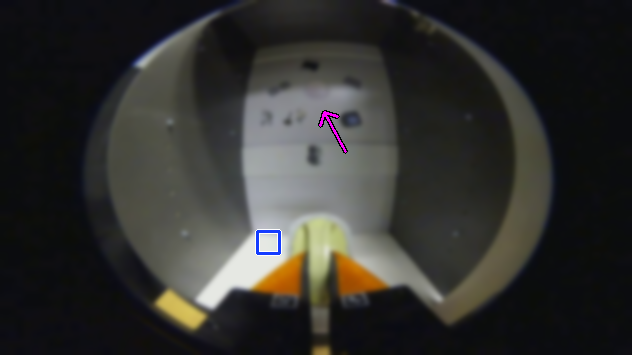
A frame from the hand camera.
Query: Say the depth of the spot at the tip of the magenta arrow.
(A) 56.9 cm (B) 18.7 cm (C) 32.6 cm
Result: (C)
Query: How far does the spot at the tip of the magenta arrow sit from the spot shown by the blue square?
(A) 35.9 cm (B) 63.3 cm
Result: (A)
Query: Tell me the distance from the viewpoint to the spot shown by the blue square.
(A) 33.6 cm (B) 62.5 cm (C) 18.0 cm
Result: (A)
